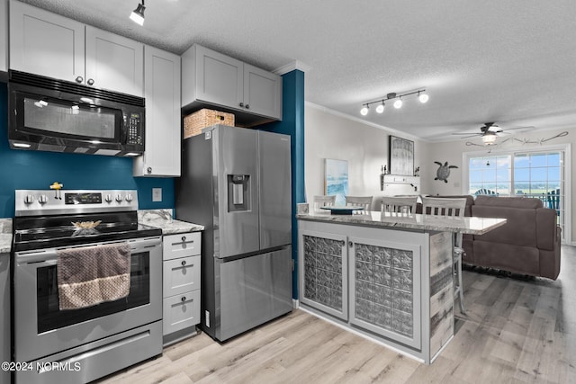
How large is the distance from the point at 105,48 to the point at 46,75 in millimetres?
464

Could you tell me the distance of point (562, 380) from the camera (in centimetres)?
183

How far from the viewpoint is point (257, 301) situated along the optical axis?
2.53 metres

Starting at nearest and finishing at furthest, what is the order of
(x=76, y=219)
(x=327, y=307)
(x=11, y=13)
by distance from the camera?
(x=11, y=13), (x=76, y=219), (x=327, y=307)

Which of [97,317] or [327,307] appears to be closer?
[97,317]

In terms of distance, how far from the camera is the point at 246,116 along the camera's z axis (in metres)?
3.03

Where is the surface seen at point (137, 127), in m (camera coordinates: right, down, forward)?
(-1.21, -0.52, 2.36)

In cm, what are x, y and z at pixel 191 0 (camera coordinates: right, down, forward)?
(-65, -129, 197)

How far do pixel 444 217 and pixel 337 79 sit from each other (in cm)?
199

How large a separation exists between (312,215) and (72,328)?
6.39 feet

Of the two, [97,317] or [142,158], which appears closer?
[97,317]

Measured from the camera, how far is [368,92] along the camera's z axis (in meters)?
3.92

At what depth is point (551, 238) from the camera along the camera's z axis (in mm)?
3494

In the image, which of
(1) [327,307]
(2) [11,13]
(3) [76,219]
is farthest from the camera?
(1) [327,307]

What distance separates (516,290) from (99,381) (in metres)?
4.17

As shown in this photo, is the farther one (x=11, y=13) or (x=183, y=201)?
(x=183, y=201)

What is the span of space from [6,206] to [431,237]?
299cm

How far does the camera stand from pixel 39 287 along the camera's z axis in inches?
66.6

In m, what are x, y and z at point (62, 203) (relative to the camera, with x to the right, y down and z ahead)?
(-1.70, 0.09, 2.22)

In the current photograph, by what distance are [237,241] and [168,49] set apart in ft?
5.97

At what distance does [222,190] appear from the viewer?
2316 mm

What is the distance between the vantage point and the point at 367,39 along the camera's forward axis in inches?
99.4

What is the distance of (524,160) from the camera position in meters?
6.62
